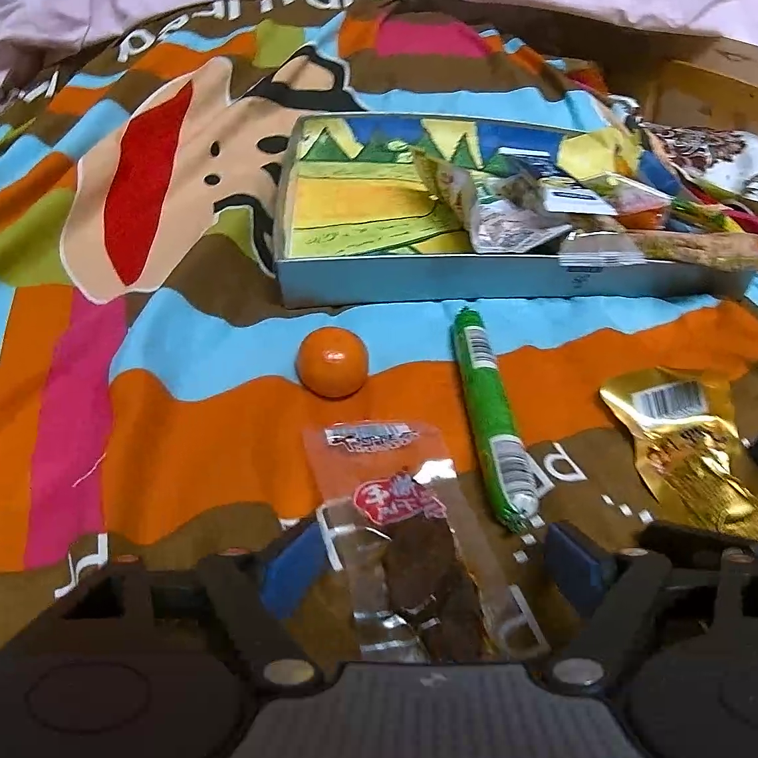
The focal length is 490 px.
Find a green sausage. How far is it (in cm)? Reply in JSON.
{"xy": [487, 413], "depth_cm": 20.2}
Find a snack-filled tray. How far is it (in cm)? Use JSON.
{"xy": [431, 279], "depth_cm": 27.6}
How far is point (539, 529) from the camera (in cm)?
17.3
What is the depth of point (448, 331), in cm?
26.7
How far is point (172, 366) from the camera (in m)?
0.196
